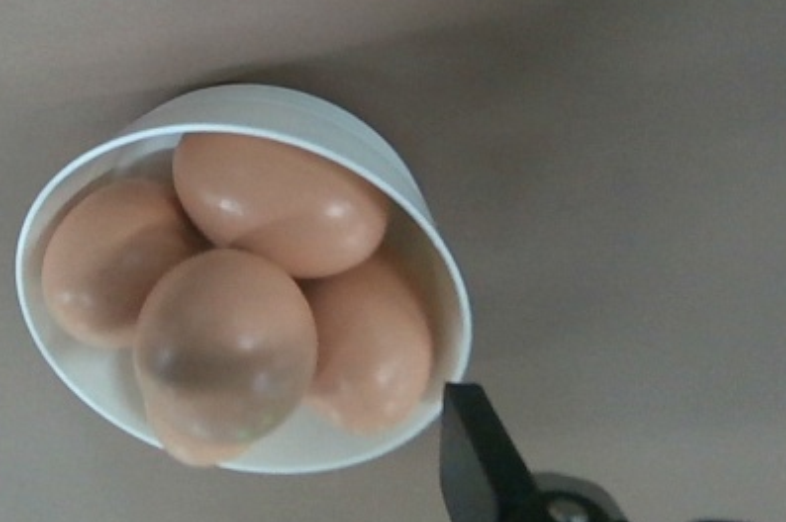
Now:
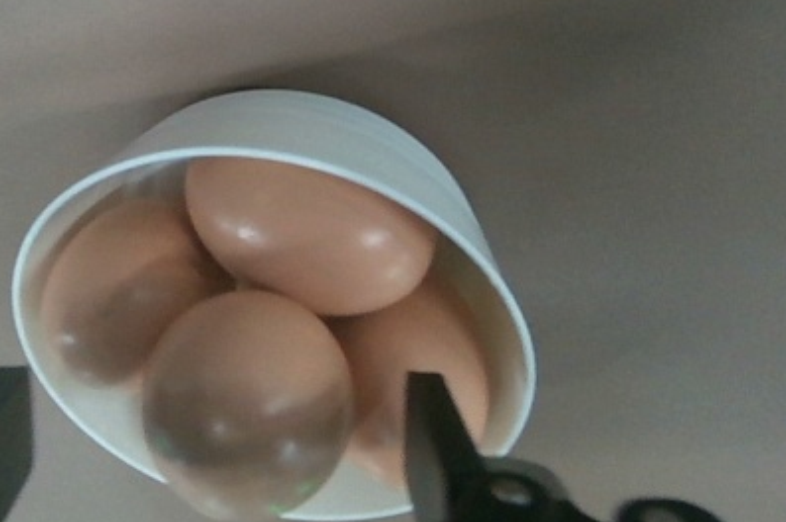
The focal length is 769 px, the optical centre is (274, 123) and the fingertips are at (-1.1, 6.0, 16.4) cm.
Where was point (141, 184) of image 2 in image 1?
[131, 168]
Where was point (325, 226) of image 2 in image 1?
[295, 196]
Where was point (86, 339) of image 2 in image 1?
[82, 295]
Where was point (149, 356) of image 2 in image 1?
[138, 311]
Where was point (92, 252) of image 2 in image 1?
[88, 219]
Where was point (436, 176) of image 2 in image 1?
[392, 161]
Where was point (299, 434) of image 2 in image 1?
[270, 371]
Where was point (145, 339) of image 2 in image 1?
[134, 296]
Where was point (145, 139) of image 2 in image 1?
[137, 123]
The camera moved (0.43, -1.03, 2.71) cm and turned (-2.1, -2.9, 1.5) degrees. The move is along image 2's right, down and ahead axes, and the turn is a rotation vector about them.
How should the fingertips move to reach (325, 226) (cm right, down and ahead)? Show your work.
In image 1: (295, 196)
Lens distortion: small
Without the rotation = (295, 196) rotated by (2.1, 2.9, -1.5) degrees = (335, 167)
Shift in y = 167 - 226 = -59 px
Pixels from centre = 167 - 123 = 44 px
Depth = (focal length * move down - pixels from centre * move ahead) / shift = (769 * (-1.03) - 44 * 2.71) / (-59) = (-792.07 - 119.24) / (-59) = -911.31 / (-59) = 15.4 cm
Right of the camera = (x - centre x) * depth / focal length = (325 - 274) * 15.4 / 769 = 1.0 cm
Down from the camera = (y - centre y) * depth / focal length = (226 - 123) * 15.4 / 769 = 2.1 cm
Offset = (right, down, depth) - fingertips = (1.0, 2.1, 15.4) - (-1.1, 6.0, 16.4) = (2.1, -3.9, -1.0) cm
Between the fingers? no
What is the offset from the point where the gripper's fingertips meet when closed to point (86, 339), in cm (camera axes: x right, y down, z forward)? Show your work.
In image 1: (82, 295)
Lens distortion: small
Without the rotation = (82, 295) rotated by (2.1, 2.9, -1.5) degrees = (128, 268)
Shift in y = 268 - 339 = -71 px
Pixels from centre = 268 - 123 = 145 px
Depth = (focal length * move down - pixels from centre * move ahead) / shift = (769 * (-1.03) - 145 * 2.71) / (-71) = (-792.07 - 392.95) / (-71) = -1185.02 / (-71) = 16.7 cm
Right of the camera = (x - centre x) * depth / focal length = (86 - 274) * 16.7 / 769 = -4.1 cm
Down from the camera = (y - centre y) * depth / focal length = (339 - 123) * 16.7 / 769 = 4.7 cm
Offset = (right, down, depth) - fingertips = (-4.1, 4.7, 16.7) - (-1.1, 6.0, 16.4) = (-3.0, -1.3, 0.3) cm
Between the fingers? maybe
